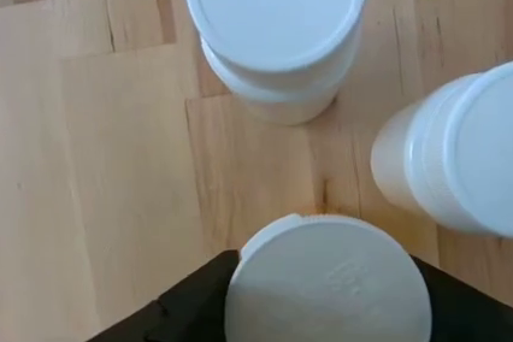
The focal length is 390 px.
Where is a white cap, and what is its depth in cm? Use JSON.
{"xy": [329, 318], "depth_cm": 8.4}
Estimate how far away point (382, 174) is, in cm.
12.8
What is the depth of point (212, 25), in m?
0.075
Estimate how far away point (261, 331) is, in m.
0.084
